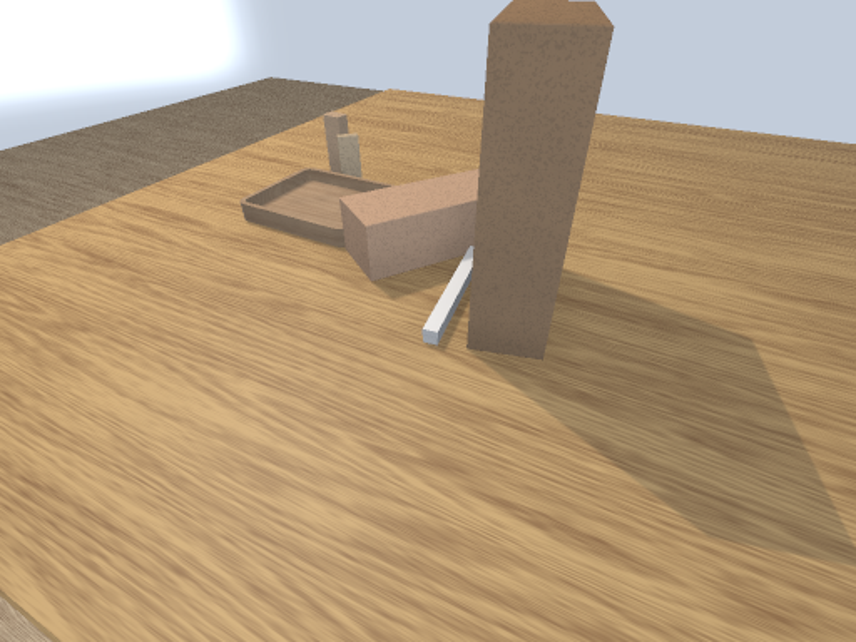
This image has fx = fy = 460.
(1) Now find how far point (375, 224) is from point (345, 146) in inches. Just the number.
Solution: 10
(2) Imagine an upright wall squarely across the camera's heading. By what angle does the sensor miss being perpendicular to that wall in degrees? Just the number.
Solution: 51
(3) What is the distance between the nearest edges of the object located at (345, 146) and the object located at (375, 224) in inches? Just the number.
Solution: 7
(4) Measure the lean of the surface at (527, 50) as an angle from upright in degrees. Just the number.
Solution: 0
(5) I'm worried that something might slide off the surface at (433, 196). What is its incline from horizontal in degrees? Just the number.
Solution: 0
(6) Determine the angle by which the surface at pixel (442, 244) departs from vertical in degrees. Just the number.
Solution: 0
